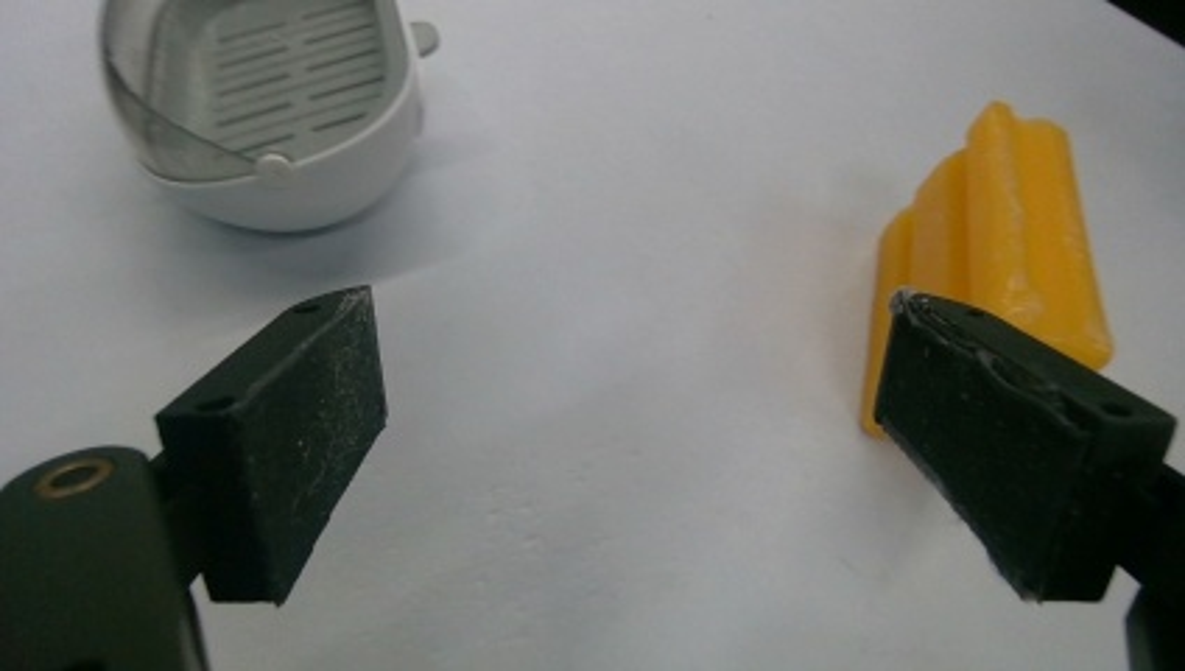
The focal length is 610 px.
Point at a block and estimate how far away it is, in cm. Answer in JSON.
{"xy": [999, 239], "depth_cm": 16.9}
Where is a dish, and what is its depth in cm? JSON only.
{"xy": [266, 104], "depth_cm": 20.2}
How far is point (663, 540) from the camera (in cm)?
17.1
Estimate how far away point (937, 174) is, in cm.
22.8
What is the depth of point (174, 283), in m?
0.191
